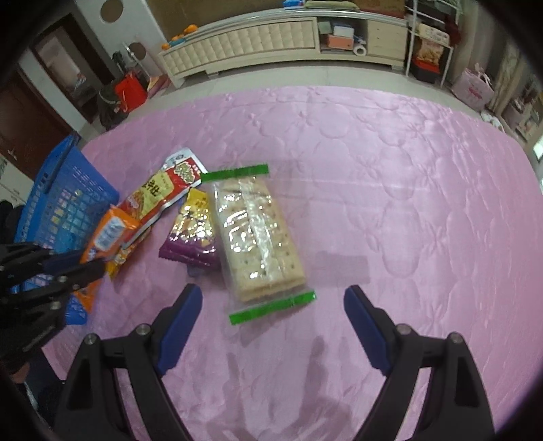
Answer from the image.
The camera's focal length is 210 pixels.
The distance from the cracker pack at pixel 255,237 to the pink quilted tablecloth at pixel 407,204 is 14.7cm.
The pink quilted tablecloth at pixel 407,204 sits 16.9cm from the camera.
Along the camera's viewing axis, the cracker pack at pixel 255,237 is 16.4cm out.
